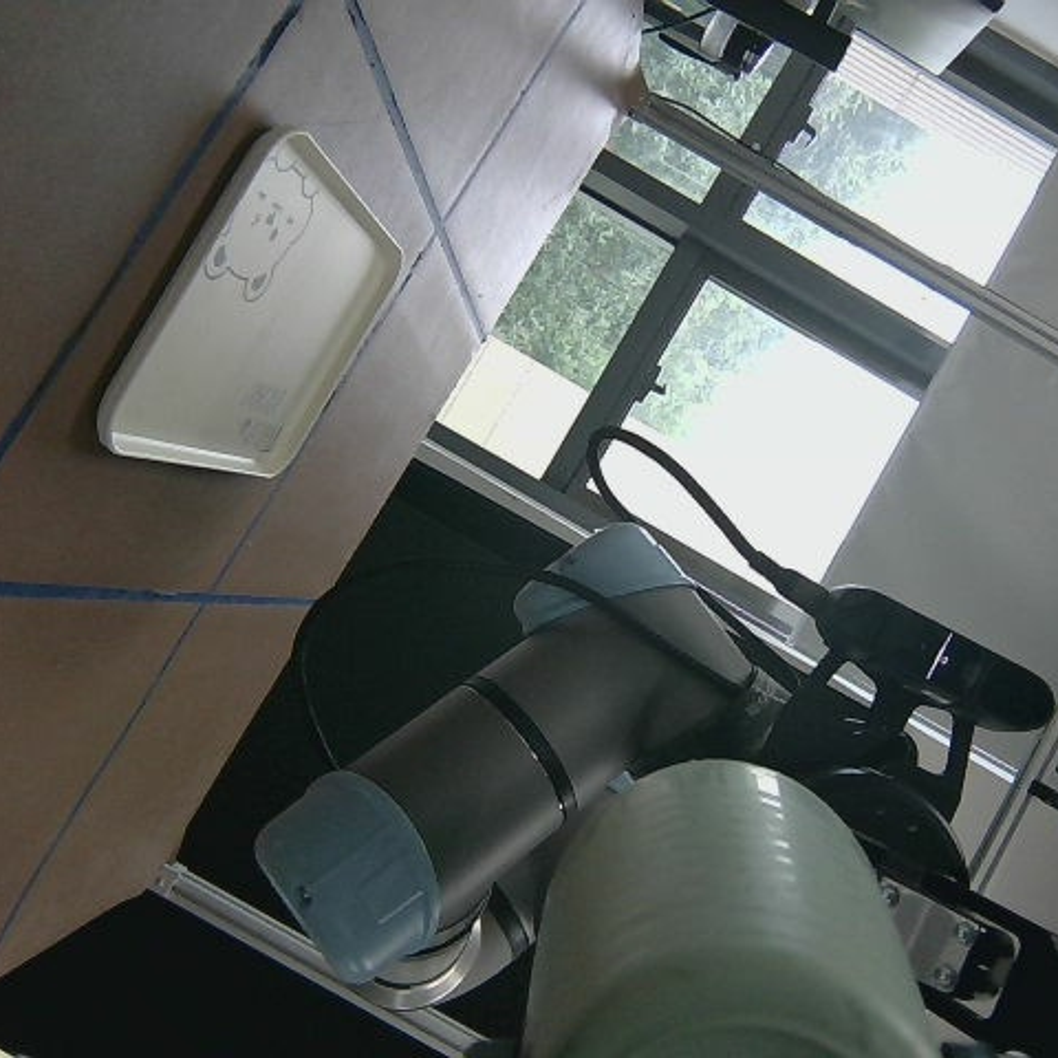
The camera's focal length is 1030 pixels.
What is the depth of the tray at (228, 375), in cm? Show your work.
Physical span: about 22.4 cm
Edge pixels: (177, 461), (345, 179)
Apparent span = sqrt((345 - 177)^2 + (461 - 179)^2) = 328 px
Depth = focal length * physical span / apparent span = 1030 * 22.4 / 328 = 70.3 cm
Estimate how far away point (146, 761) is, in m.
0.992
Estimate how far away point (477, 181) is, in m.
0.986
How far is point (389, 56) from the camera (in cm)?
68.1
